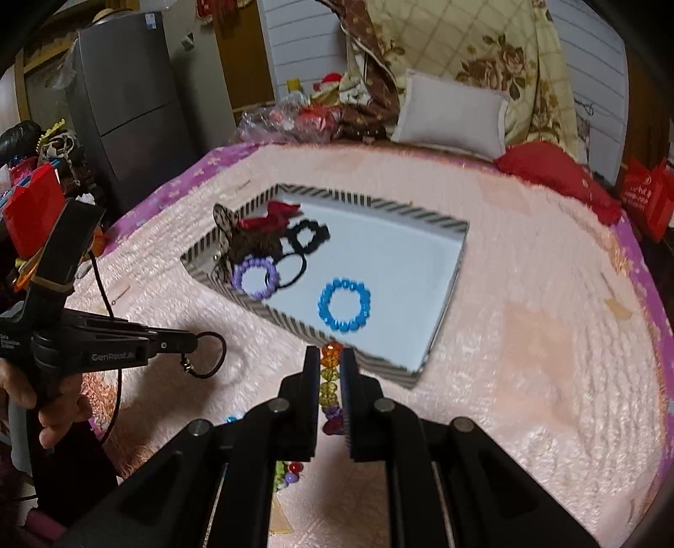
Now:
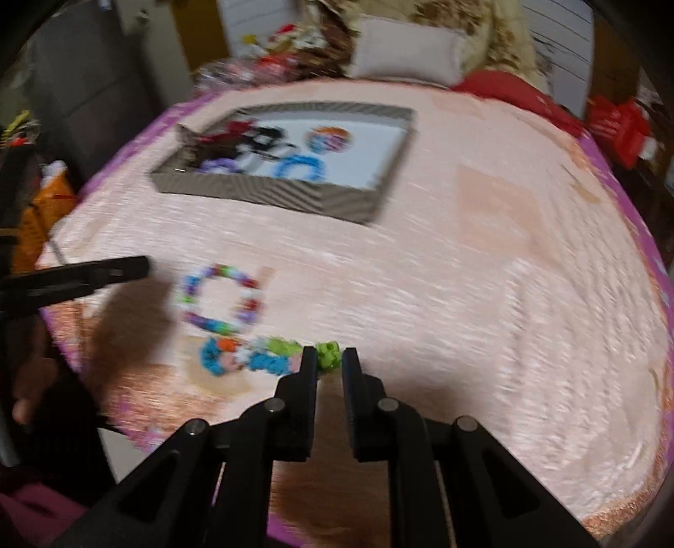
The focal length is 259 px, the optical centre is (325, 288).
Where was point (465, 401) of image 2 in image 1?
out of view
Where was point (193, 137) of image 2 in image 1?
[229, 218]
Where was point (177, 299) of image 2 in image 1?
hidden
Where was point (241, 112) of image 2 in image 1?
[282, 188]
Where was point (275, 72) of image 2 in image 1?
[318, 127]
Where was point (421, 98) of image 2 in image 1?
[470, 187]
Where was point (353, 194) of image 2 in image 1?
[401, 371]
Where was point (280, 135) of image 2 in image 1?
[325, 235]
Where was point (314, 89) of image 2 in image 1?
[359, 158]
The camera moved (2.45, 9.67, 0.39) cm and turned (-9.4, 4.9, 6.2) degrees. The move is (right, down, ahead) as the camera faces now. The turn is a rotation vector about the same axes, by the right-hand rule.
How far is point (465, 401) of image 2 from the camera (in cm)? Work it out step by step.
Same point in image 1: out of view, so can't triangulate
Depth ≈ 12.6 cm
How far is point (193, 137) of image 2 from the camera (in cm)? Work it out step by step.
Same point in image 1: (229, 218)
Lens distortion: too large to triangulate
Depth ≈ 31.3 cm
